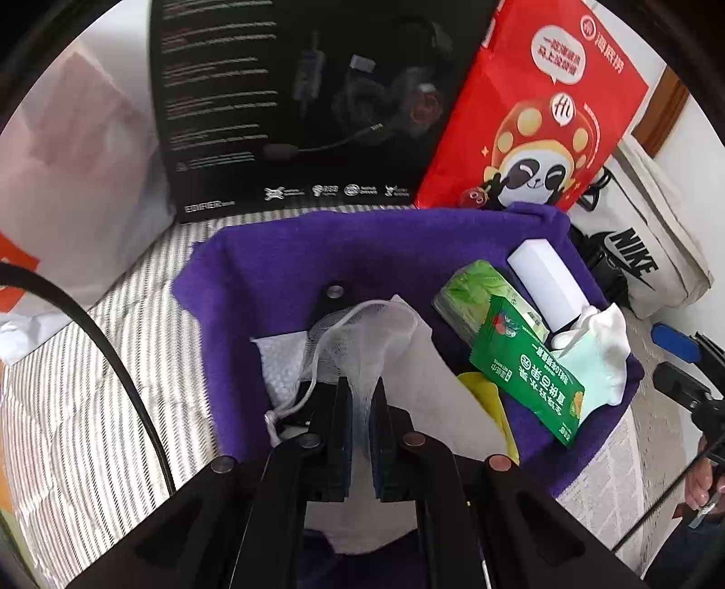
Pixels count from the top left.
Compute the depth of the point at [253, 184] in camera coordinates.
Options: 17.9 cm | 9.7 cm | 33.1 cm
17.9 cm

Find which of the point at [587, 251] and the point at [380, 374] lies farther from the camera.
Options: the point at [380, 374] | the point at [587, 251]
the point at [587, 251]

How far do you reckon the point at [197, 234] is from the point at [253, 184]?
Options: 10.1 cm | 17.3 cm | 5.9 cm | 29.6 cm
5.9 cm

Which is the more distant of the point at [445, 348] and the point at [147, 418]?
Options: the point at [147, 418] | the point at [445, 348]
the point at [445, 348]

